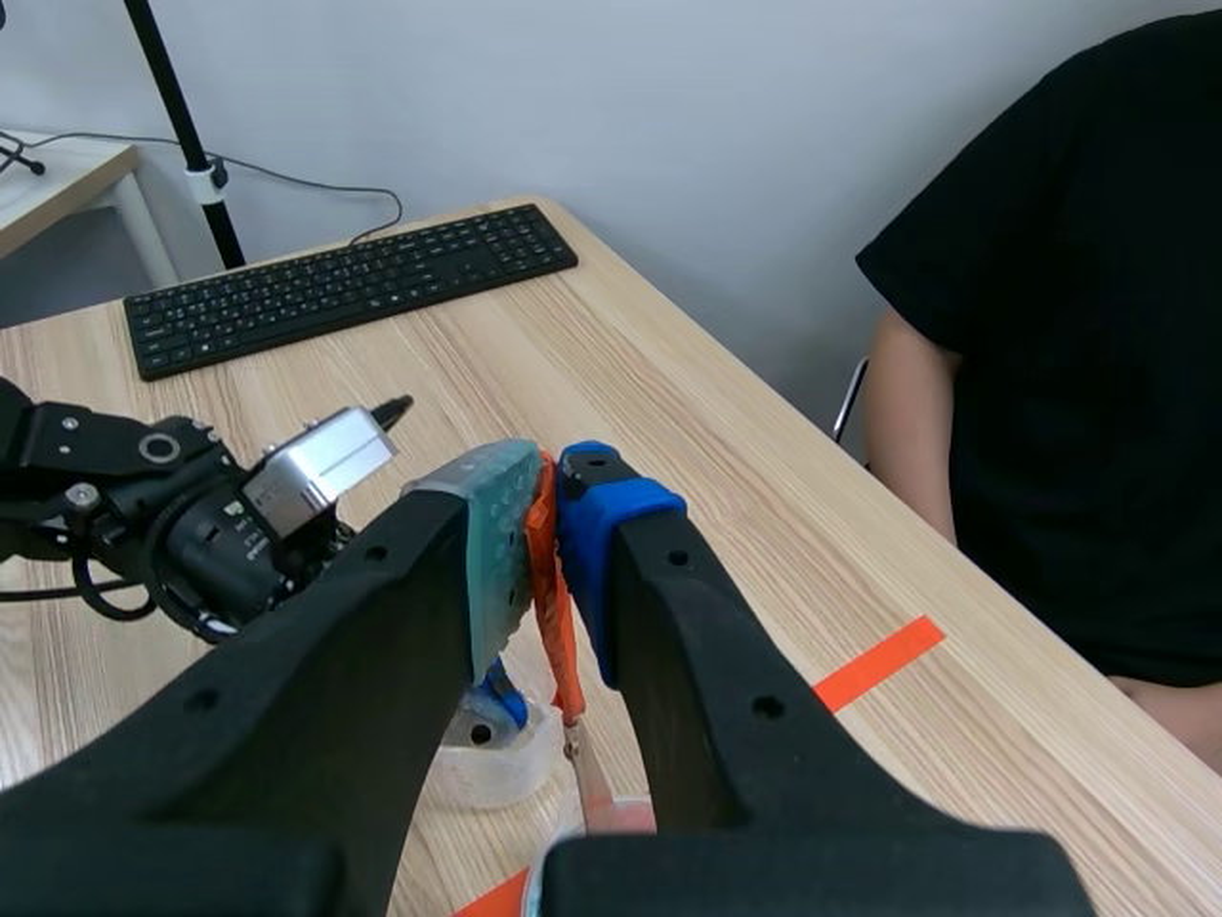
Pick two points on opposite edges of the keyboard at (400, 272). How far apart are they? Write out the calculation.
Actual size ≈ 42.1 cm
Edges: (132, 341), (559, 232)
Apparent size = √((559 - 132)² + (341 - 232)²) = 441 px
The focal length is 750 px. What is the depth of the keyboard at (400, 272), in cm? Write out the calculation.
Distance from the camera = focal length · actual size / apparent size = 750 · 42.1 / 441 = 71.6 cm
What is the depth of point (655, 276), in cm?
95.0
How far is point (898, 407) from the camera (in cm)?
71.2
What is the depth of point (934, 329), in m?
0.690
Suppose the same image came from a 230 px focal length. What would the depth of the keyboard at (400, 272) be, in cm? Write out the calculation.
Distance from the camera = focal length · actual size / apparent size = 230 · 42.1 / 441 = 22.0 cm
